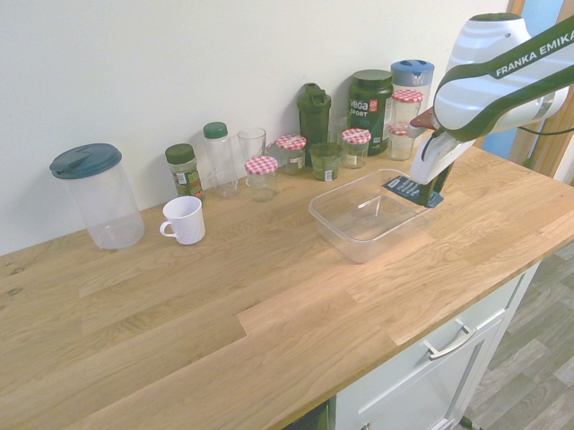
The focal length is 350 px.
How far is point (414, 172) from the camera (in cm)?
61.5
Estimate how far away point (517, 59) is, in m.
0.381
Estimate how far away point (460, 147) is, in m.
0.651
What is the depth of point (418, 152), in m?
0.597
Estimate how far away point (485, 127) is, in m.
0.441
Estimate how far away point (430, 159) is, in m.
0.586
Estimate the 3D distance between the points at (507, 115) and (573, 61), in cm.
9.8
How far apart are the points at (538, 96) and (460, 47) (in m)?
0.187
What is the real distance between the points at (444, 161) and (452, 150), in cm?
2.6
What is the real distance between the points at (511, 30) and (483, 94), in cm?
13.8
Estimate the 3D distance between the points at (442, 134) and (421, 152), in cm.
5.1
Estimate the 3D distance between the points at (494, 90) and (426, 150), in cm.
17.1
